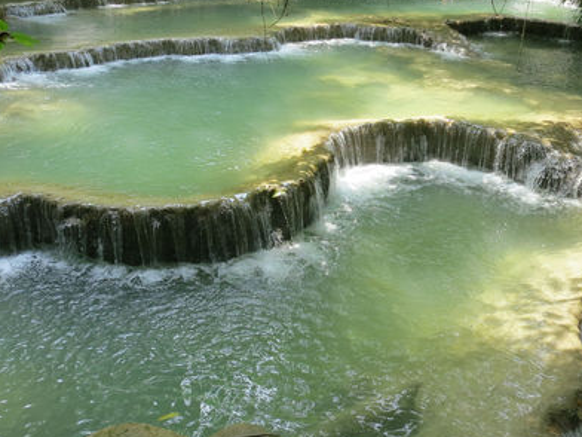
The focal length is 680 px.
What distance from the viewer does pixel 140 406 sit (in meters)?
4.36

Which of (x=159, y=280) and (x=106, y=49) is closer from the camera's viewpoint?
(x=159, y=280)

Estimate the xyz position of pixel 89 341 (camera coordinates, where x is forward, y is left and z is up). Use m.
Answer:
(4.97, 1.47, -0.89)

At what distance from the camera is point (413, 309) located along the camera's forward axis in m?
5.23

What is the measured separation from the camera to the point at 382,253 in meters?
6.04

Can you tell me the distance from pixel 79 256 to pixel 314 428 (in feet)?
9.33

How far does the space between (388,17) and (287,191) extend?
25.7 ft

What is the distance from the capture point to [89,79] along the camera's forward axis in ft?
31.4

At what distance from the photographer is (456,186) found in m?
7.37

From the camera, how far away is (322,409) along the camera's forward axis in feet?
14.1

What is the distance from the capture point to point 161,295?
18.2 ft

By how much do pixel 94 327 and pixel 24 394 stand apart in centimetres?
79

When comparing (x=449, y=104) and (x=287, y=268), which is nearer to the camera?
(x=287, y=268)

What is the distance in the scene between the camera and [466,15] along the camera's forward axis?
12902mm

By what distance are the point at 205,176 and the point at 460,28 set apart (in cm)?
765

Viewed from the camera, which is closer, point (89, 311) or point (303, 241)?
point (89, 311)

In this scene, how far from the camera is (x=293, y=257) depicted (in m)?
6.02

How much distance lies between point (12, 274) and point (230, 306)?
1948 mm

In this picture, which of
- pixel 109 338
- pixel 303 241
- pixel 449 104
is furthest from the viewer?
pixel 449 104

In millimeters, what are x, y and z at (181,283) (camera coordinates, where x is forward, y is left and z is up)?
(5708, 915, -543)

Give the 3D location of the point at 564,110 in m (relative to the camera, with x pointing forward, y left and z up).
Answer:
(8.36, -3.39, 1.33)

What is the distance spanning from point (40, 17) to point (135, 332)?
9.64 m

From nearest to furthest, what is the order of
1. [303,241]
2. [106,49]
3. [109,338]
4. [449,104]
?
[109,338] < [303,241] < [449,104] < [106,49]
